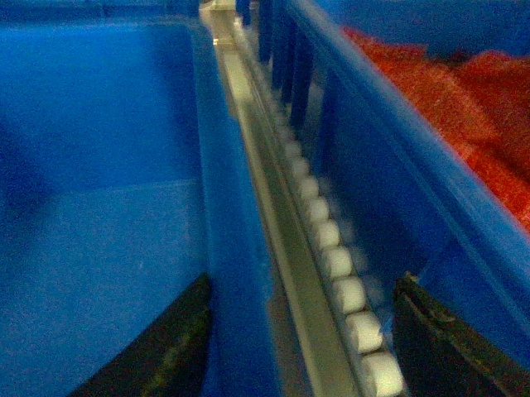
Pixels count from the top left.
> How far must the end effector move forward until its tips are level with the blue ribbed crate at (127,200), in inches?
The blue ribbed crate at (127,200) is 8.2 inches ahead.
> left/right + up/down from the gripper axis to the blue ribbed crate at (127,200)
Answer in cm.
In the gripper's own frame, pointing the fingers straight at the blue ribbed crate at (127,200) calls for a shift of 15.4 centimeters left and 9.0 centimeters down.
